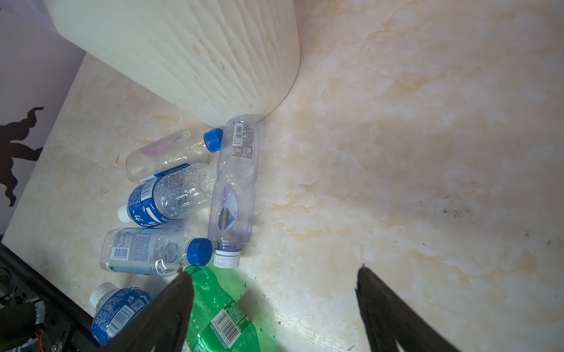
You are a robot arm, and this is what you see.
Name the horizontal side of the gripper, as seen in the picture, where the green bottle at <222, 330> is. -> Left.
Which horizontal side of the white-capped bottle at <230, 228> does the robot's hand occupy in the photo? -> Right.
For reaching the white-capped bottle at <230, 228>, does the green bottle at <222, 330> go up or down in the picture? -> Up.
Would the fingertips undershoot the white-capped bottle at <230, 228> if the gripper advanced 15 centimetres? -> No.
